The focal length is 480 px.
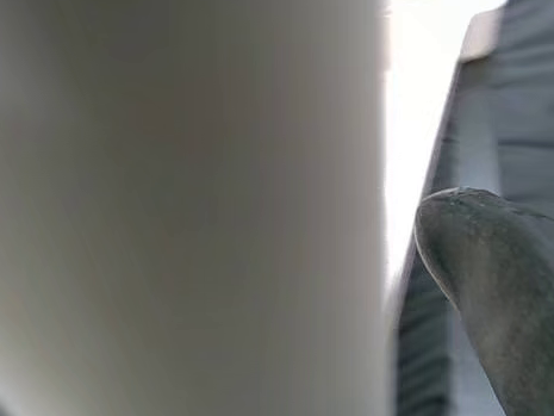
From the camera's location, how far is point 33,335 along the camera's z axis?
7.5cm

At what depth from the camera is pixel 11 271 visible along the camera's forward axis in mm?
74

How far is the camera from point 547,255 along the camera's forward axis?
7.4cm

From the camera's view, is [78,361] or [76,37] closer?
[76,37]

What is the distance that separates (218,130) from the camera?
0.072 meters

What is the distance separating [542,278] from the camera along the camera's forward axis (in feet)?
0.236

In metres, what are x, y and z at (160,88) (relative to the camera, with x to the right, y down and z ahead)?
(-0.016, -0.017, 0.065)

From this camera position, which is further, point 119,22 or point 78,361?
point 78,361

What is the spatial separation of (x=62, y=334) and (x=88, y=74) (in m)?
0.042

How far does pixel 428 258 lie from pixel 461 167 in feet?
0.848

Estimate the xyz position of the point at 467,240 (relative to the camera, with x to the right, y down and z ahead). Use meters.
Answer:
(0.033, 0.005, 0.087)

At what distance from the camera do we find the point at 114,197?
101mm

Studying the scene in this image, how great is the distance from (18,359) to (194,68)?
0.053 metres

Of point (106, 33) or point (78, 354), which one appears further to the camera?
point (78, 354)

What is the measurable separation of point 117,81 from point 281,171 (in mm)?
31

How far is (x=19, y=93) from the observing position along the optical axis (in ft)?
0.199

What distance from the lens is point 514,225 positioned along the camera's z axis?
81mm

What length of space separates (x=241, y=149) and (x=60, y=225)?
0.096 ft

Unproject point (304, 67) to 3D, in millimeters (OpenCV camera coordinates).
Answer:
(5, -24, 82)

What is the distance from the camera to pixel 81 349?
7.8 cm
